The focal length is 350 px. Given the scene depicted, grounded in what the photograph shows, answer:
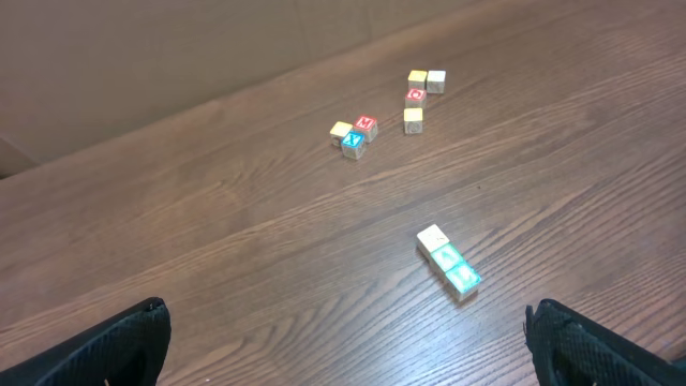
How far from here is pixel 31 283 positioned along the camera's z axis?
1.783ft

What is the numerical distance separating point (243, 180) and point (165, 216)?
0.141 m

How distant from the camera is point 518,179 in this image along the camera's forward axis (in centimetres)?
50.6

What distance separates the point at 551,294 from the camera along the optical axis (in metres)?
0.406

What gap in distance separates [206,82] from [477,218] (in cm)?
61.3

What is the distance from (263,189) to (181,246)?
15.2 centimetres

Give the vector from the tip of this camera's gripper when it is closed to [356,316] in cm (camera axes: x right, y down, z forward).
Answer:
(1.6, 11.8, 33.3)

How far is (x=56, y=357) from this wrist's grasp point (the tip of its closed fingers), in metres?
0.061

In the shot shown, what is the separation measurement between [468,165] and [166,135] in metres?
0.589

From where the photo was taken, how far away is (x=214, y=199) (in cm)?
58.2

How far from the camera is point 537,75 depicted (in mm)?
631

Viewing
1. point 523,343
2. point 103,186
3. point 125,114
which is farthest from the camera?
point 125,114

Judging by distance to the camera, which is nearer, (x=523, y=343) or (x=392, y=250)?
(x=523, y=343)

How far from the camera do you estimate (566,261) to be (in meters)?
0.425

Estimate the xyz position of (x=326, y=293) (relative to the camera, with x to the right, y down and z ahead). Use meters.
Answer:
(-0.024, 0.129, 0.453)

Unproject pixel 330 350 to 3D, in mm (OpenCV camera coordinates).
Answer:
(-16, 185, 410)

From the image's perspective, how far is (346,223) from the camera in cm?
51.1

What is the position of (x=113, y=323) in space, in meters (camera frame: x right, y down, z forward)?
(-0.050, 0.028, 0.075)

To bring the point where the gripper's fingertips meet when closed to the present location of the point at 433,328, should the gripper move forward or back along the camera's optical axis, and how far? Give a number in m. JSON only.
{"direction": "forward", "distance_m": 0.310}

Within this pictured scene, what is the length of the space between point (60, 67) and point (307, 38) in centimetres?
46.8

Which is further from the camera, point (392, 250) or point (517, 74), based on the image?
point (517, 74)

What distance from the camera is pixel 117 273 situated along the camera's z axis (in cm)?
52.7

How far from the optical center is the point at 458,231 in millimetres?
474

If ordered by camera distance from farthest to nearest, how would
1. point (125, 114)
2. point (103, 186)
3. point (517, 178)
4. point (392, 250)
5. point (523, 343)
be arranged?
point (125, 114)
point (103, 186)
point (517, 178)
point (392, 250)
point (523, 343)

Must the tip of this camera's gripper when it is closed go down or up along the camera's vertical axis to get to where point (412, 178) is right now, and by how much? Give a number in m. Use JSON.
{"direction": "up", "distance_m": 0.058}

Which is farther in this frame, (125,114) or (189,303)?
(125,114)

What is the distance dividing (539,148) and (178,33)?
0.674 m
